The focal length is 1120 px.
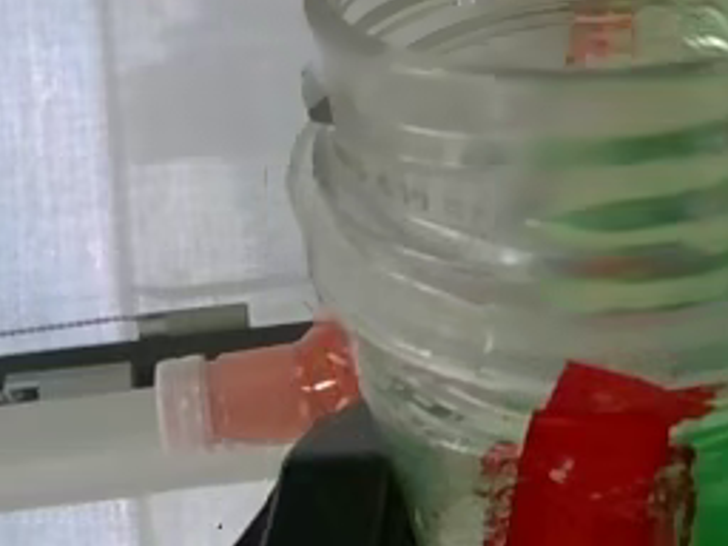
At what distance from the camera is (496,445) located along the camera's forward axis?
0.063 metres

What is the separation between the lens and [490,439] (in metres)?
0.063

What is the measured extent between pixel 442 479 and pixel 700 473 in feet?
0.050

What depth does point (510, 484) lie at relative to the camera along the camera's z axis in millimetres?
63

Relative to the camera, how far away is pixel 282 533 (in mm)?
70

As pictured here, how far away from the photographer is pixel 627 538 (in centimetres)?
6.0

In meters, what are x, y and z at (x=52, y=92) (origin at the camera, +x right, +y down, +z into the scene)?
(-0.218, -0.129, 0.835)

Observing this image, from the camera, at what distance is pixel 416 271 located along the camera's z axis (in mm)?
61

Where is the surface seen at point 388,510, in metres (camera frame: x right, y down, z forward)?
(0.002, 0.015, 0.070)

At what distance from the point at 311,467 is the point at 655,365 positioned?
0.026 m

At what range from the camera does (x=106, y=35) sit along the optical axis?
0.845 metres

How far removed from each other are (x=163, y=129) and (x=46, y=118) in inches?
3.23

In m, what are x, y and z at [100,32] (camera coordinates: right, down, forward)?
(-0.187, -0.174, 0.846)

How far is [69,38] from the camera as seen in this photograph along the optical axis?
2.774 ft

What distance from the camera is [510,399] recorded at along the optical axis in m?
0.060
